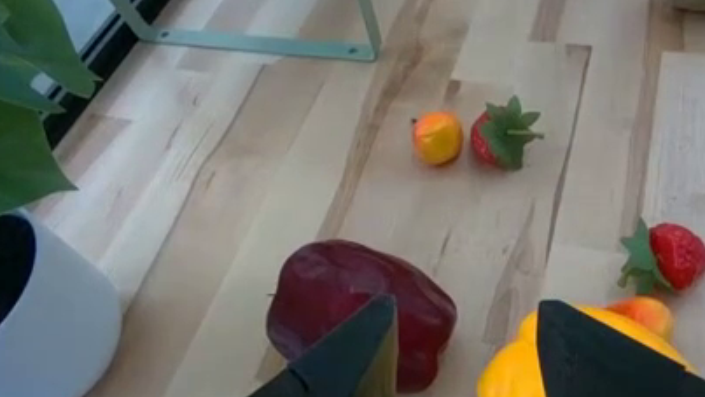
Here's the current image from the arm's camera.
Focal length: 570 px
Can you tell how far the spot at (72, 201) is from the camera?
0.401 m from the camera.

Find the real distance, not the image one, between the spot at (160, 4) and the maroon fruit near (331, 285).
That's roughly 0.372 m.

Find the distance between the spot at (11, 387) and the spot at (550, 263).
They're about 0.259 m apart.

